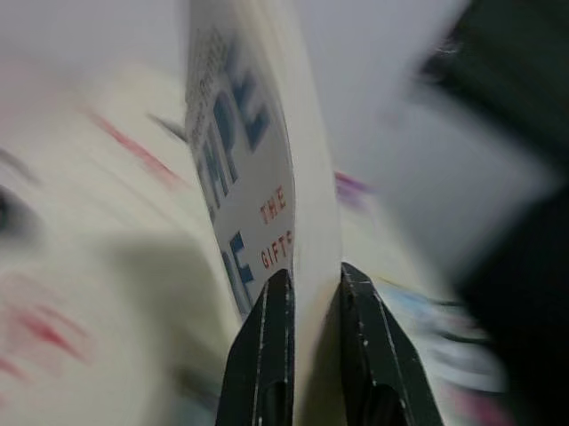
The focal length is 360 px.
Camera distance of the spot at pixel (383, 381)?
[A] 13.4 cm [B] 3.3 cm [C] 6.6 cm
C

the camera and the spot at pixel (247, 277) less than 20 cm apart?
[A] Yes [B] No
A

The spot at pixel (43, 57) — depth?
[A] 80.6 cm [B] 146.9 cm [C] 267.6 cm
A

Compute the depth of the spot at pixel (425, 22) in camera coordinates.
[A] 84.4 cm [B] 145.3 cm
A

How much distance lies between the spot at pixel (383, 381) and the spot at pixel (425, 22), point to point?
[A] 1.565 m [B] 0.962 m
B

